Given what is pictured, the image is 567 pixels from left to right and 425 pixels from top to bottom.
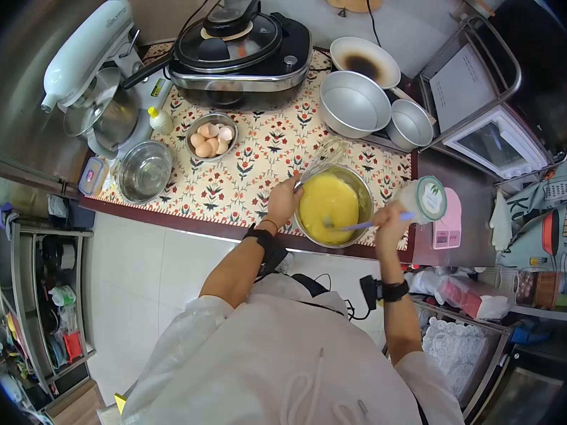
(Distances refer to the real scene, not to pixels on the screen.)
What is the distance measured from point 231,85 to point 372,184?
514 mm

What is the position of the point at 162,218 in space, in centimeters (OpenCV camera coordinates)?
(-35.0, 1.8, 56.1)

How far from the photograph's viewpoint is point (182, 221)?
0.567m

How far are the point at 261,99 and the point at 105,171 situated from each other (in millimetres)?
574

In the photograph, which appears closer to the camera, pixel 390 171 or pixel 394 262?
pixel 394 262

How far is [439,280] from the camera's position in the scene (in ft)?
3.305

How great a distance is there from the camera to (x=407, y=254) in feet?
1.994

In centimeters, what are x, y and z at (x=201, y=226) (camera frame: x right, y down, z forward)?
(-22.6, 3.9, 57.4)

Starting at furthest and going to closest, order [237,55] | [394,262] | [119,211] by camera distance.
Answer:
[119,211], [237,55], [394,262]

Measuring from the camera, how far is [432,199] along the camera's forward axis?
1.628ft

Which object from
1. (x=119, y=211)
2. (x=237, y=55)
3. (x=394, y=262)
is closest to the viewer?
(x=394, y=262)

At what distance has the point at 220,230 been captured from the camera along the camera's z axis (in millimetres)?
580

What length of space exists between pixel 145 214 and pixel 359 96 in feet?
2.494

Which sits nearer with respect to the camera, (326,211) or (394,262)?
(394,262)

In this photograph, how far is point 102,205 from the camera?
0.538m

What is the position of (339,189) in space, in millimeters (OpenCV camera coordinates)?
(152, -63, 582)

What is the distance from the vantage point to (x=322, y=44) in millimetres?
685

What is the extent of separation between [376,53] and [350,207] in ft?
1.955

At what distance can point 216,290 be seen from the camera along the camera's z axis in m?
0.302

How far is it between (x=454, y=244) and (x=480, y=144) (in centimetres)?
46.9

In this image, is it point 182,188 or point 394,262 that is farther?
point 182,188

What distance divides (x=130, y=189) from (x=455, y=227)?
1.082 metres

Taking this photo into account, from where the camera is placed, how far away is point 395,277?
35.1cm
